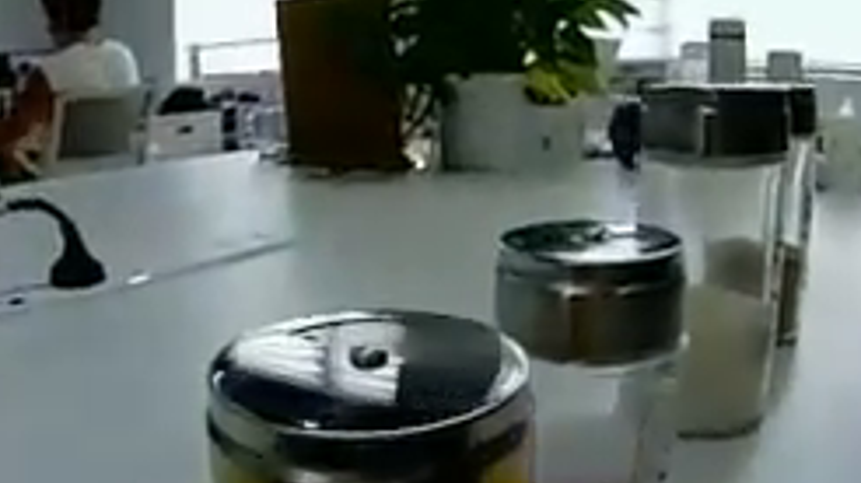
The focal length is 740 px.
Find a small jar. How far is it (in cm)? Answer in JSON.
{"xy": [372, 432], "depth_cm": 8.1}
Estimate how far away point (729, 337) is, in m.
0.22
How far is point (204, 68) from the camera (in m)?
4.16
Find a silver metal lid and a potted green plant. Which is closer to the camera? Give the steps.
Silver metal lid: pixel (589, 292), depth ≈ 14.4 cm
Potted green plant: pixel (495, 12), depth ≈ 93.4 cm
Comparison: 14.4 < 93.4
Closer: silver metal lid
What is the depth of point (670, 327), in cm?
14.8
